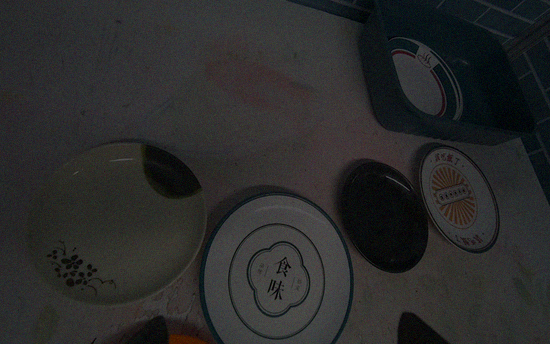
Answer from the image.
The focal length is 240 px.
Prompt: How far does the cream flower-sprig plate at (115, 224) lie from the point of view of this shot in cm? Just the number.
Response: 24.5

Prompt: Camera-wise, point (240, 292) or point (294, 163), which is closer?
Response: point (240, 292)

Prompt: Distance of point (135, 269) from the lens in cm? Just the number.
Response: 23.5

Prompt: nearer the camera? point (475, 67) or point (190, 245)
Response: point (190, 245)

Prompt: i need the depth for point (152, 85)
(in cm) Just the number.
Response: 31.6

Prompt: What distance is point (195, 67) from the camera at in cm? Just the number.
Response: 34.5

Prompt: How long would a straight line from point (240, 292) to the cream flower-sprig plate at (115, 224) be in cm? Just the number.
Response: 14.6

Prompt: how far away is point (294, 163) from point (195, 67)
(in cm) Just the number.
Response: 18.9

